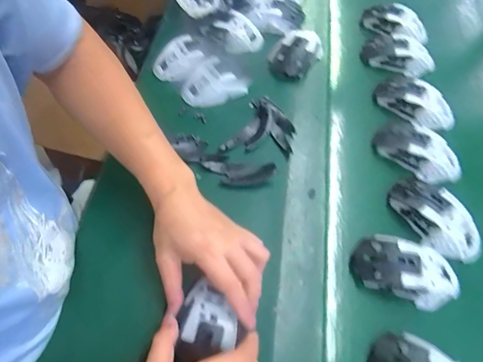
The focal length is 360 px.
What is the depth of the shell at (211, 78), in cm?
54.6
